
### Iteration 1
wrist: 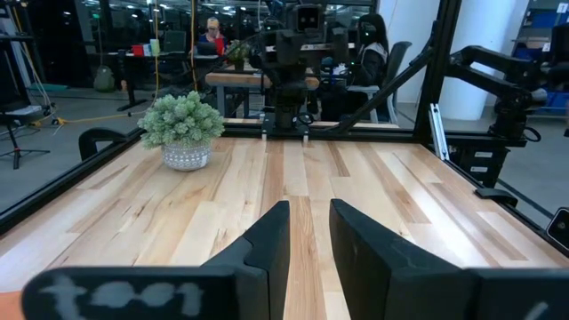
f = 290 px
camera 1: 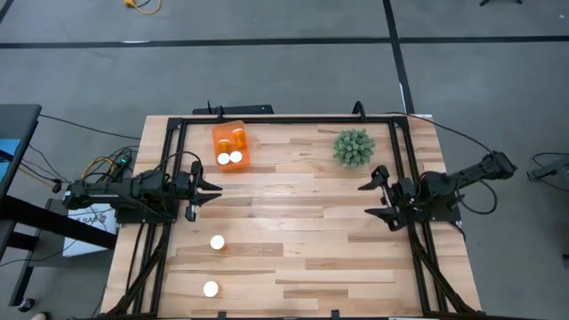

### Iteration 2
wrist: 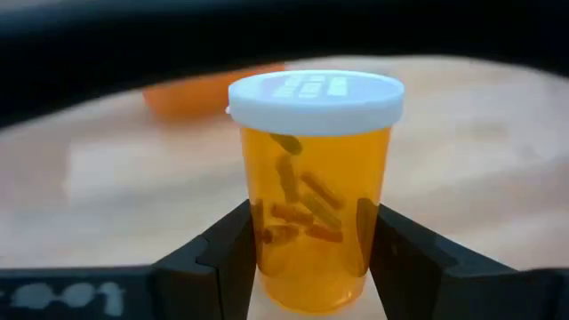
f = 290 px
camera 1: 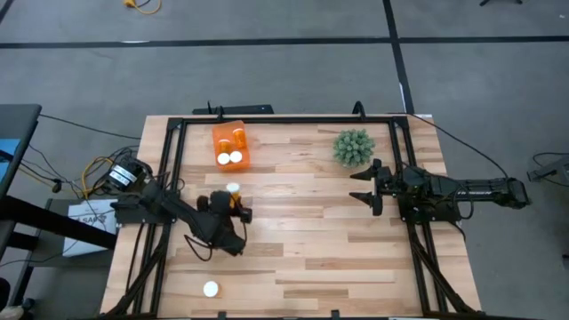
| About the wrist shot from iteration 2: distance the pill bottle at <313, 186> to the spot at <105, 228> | 153 millimetres |
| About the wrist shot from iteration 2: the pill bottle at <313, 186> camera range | 72 millimetres |
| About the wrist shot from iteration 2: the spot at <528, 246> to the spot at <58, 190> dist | 305 millimetres |
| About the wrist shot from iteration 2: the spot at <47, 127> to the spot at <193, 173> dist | 112 millimetres |
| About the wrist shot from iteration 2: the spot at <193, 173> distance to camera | 195 millimetres |
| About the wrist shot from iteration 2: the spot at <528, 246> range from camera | 188 millimetres |
